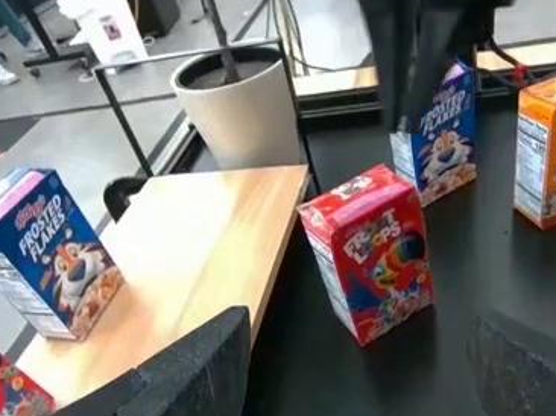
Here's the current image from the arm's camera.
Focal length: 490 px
In a straight line, how far is the red box located at x=363, y=223 from the fingertips?
A: 59.7 cm
B: 13.2 cm
C: 21.9 cm
D: 36.1 cm

C: 21.9 cm

In a straight line, how far is the blue cereal box located at x=26, y=237 from the fingertips?
A: 16.8 cm
B: 32.4 cm

B: 32.4 cm

